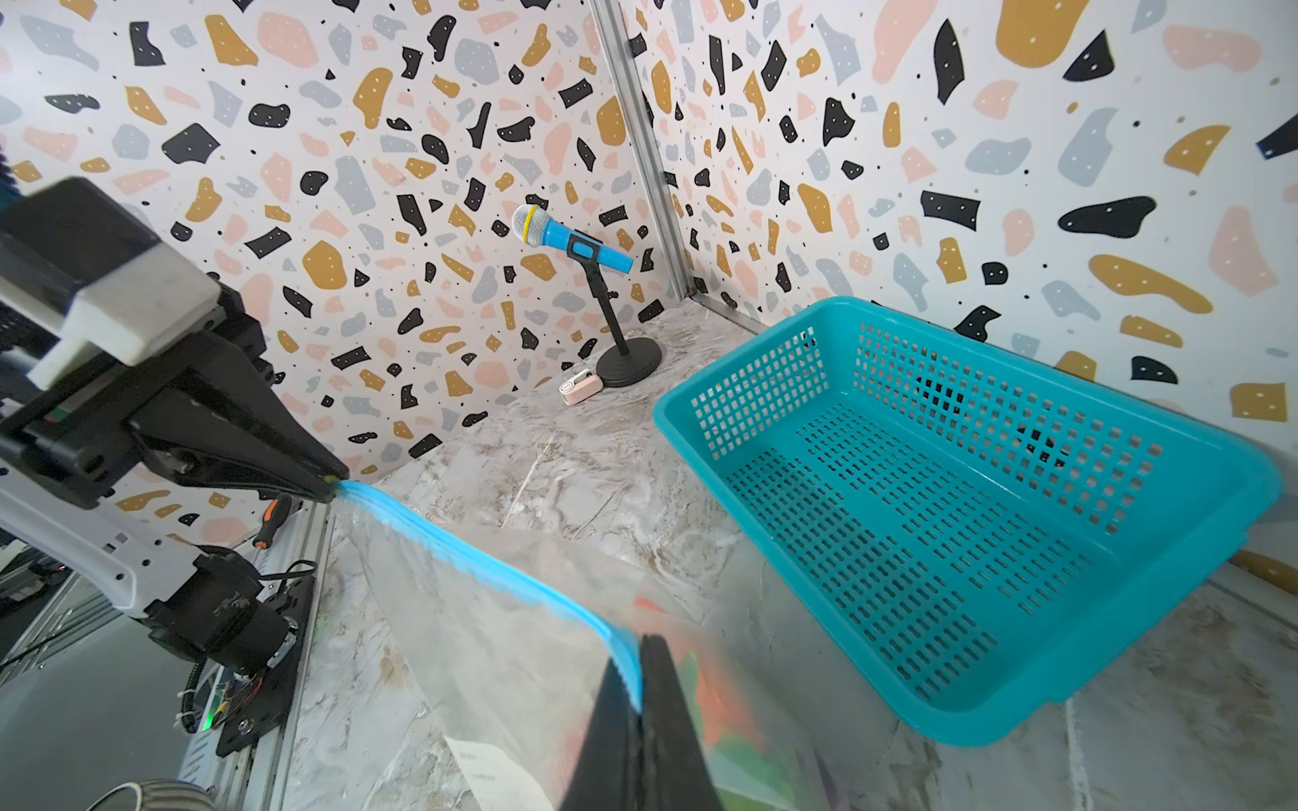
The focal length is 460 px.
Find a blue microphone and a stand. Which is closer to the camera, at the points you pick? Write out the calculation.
Blue microphone: pixel (538, 229), depth ≈ 63.0 cm
Stand: pixel (633, 359), depth ≈ 74.7 cm
Compare the depths: 63.0 < 74.7
Closer to the camera: blue microphone
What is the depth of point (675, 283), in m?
0.910
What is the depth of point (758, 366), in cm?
50.8
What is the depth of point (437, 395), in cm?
82.3
